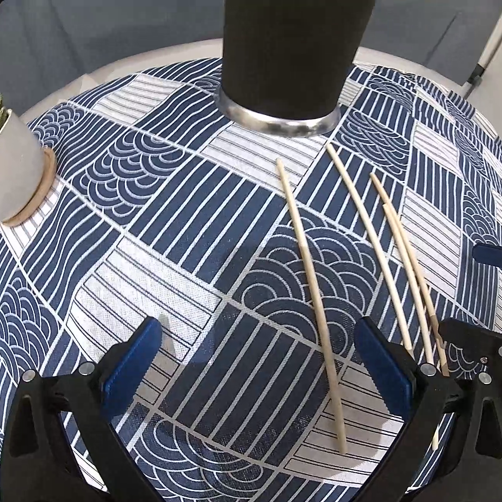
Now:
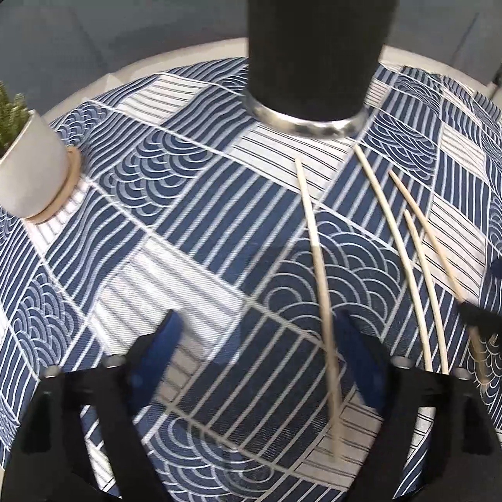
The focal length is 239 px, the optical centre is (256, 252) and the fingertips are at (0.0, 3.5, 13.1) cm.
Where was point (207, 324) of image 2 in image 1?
[184, 324]
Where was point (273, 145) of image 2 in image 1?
[246, 143]
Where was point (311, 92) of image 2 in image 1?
[285, 92]
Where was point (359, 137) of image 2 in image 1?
[331, 135]
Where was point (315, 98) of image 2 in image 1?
[289, 98]
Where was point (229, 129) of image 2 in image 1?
[202, 128]
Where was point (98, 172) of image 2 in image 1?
[73, 173]
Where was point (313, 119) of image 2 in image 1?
[287, 118]
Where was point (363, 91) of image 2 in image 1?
[337, 90]
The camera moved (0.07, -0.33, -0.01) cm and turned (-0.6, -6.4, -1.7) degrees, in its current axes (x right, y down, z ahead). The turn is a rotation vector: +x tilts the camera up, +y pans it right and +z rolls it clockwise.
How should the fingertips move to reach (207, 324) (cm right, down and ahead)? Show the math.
In image 1: (184, 324)
Lens distortion: small
With the camera's turn undone = (184, 324) rotated by (0.6, 6.4, 1.7) degrees = (210, 318)
Disparity in y = 318 - 324 = -6 px, too small to triangulate
Estimated depth: about 12.0 cm
Right of the camera: about -2.6 cm
Down from the camera: about 3.8 cm
From the fingertips = (right, down, depth) - fingertips = (-2.6, 3.8, 12.0) - (0.0, 3.5, 13.1) = (-2.6, 0.3, -1.1) cm
If I closed now, would that point be between the fingertips? maybe
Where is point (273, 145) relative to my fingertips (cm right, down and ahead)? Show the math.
In image 1: (246, 143)
Lens distortion: small
With the camera's turn undone = (246, 143) rotated by (0.6, 6.4, 1.7) degrees = (276, 140)
Disparity in y = 140 - 145 = -5 px, too small to triangulate
Estimated depth: about 16.3 cm
Right of the camera: about 1.3 cm
Down from the camera: about -7.9 cm
From the fingertips = (right, down, depth) - fingertips = (1.3, -7.9, 16.3) - (0.0, 3.5, 13.1) = (1.3, -11.4, 3.2) cm
If I closed now, would that point be between the fingertips? no
